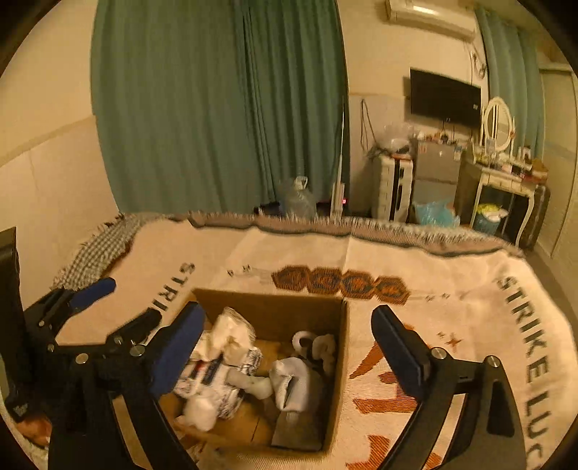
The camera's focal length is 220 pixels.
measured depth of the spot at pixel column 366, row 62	5 feet
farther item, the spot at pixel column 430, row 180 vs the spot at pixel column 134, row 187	the spot at pixel column 430, row 180
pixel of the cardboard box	column 267, row 307
